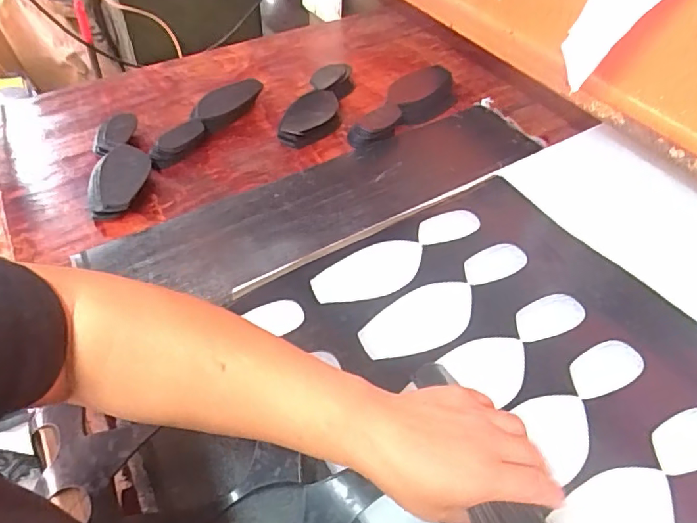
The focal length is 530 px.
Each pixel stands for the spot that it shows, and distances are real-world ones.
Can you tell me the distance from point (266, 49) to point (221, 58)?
0.262 feet

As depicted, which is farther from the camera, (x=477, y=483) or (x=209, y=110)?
(x=209, y=110)

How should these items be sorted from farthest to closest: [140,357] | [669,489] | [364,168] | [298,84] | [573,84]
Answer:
[298,84] → [364,168] → [573,84] → [669,489] → [140,357]

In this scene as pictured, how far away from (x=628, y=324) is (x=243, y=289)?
0.346m

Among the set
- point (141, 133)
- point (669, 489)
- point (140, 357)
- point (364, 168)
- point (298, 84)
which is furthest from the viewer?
point (298, 84)

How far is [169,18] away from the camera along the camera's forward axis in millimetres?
1818

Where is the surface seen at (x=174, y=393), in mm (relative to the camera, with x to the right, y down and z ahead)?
(-98, 74, 295)

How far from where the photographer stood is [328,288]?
496 millimetres

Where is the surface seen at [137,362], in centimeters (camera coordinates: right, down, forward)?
(-11.8, 5.6, 29.3)

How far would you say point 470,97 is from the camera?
790 millimetres

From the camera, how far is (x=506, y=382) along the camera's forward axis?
428mm

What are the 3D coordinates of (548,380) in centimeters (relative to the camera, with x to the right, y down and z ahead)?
(16.3, 9.7, 42.9)

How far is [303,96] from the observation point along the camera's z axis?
769mm

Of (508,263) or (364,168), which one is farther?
(364,168)

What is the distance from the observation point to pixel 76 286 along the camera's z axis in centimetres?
29.9

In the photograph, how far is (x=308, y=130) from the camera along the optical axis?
2.334ft

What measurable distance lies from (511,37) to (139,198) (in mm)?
529

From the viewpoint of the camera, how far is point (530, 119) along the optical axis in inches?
29.96

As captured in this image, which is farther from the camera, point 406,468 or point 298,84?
point 298,84

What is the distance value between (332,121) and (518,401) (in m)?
0.464

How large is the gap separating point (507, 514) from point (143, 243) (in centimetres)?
46.5

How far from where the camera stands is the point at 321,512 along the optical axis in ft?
1.216

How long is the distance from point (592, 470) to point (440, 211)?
288mm
